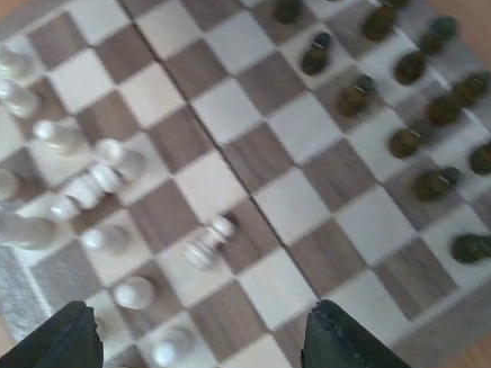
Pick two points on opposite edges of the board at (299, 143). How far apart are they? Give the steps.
Actual size ≈ 28.4 cm
Edges: (5, 315), (465, 47)
Size in pixels = √((465 - 5)² + (315 - 47)²) = 532 px
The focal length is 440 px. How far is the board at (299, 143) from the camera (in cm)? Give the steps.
Depth = focal length · actual size / size in pixels = 440 · 28.4 / 532 = 23.5 cm
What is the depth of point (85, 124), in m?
0.246
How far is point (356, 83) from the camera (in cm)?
21.1
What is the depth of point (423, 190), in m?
0.211
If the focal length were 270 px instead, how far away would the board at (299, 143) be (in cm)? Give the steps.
Depth = focal length · actual size / size in pixels = 270 · 28.4 / 532 = 14.4 cm
